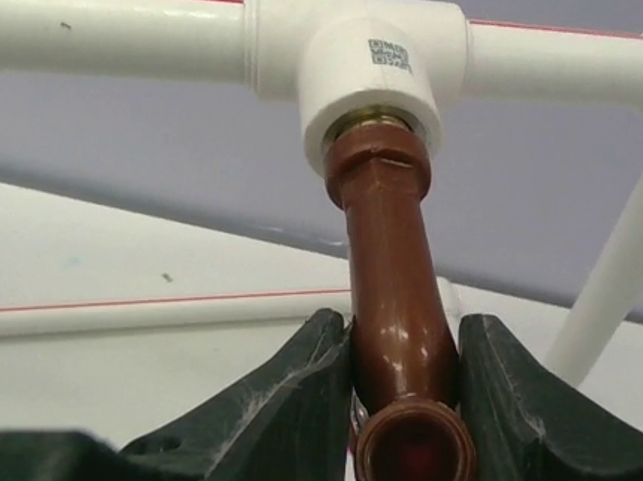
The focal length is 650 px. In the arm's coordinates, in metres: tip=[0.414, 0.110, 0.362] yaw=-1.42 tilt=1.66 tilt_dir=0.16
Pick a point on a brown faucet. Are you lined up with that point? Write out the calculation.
Brown faucet: at (395, 298)
Spot straight below the gripper: (407, 328)
Error right in the image ≈ -0.005 m
Error up in the image ≈ -0.003 m
Image right, in the arm's axes = (cos(yaw), sin(yaw)) = (cos(-1.42), sin(-1.42)) = (0.150, -0.989)
Image up, in the arm's axes = (-sin(yaw), cos(yaw)) = (0.989, 0.150)
Move = error right × image right + error up × image up = -0.005 × (0.150, -0.989) + (-0.003) × (0.989, 0.150) = (-0.004, 0.004) m
Target = tip + move = (0.414, 0.110) + (-0.004, 0.004) = (0.410, 0.114) m
Length of the move = √((-0.004)² + 0.004²) = 0.006 m
Lined up (within 0.02 m)? 0.006 < 0.02, so yes
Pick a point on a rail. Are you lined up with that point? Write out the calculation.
Rail: at (74, 21)
Spot straight below the gripper: (407, 328)
Error right in the image ≈ -0.093 m
Error up in the image ≈ 0.066 m
Image right, in the arm's axes = (cos(yaw), sin(yaw)) = (cos(-1.42), sin(-1.42)) = (0.150, -0.989)
Image up, in the arm's axes = (-sin(yaw), cos(yaw)) = (0.989, 0.150)
Move = error right × image right + error up × image up = -0.093 × (0.150, -0.989) + 0.066 × (0.989, 0.150) = (0.051, 0.102) m
Target = tip + move = (0.414, 0.110) + (0.051, 0.102) = (0.465, 0.212) m
Length of the move = √(0.051² + 0.102²) = 0.114 m
Lined up (within 0.02 m)? 0.114 ≥ 0.02, so no
